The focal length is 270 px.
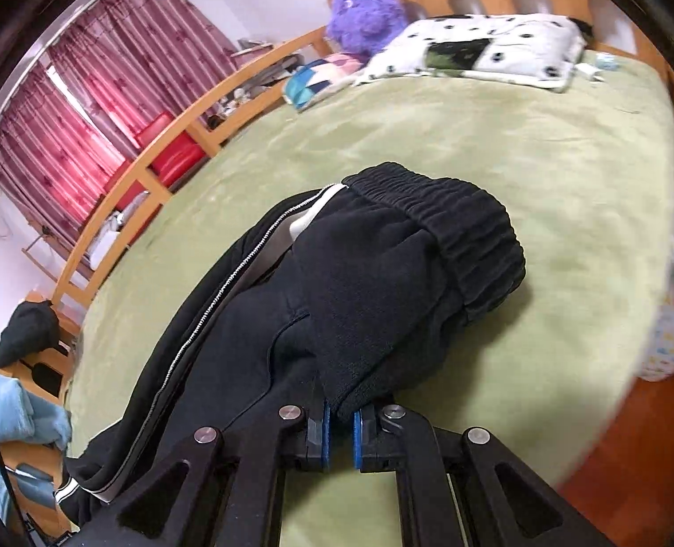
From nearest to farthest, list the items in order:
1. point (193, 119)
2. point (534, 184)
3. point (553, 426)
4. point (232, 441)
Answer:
point (232, 441) → point (553, 426) → point (534, 184) → point (193, 119)

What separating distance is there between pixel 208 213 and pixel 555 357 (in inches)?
26.45

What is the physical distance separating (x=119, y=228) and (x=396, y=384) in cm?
220.9

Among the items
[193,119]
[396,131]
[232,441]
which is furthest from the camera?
[193,119]

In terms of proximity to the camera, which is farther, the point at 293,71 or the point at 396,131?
the point at 293,71

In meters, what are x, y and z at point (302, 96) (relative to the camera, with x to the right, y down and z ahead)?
(-0.114, -0.583, 0.756)

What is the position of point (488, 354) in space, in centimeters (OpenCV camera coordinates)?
(9.7, 5.1, 15.0)

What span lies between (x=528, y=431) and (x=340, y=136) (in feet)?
1.689

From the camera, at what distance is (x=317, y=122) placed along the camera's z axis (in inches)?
24.18

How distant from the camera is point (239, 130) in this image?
96.0 cm

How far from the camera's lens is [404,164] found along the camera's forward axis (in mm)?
316

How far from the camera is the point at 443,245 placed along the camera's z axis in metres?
0.114

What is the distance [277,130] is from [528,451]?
2.964 ft

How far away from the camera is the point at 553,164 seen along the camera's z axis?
20.1 centimetres

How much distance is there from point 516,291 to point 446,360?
2.79 inches

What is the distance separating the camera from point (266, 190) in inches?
18.84

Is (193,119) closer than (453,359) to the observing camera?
No

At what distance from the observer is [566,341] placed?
125 millimetres

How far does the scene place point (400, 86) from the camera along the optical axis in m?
0.539

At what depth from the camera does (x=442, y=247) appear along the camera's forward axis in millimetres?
114

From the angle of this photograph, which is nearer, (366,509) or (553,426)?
(553,426)

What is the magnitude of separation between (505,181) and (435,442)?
0.252 meters

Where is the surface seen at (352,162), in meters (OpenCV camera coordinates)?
(0.023, -0.166, 0.382)
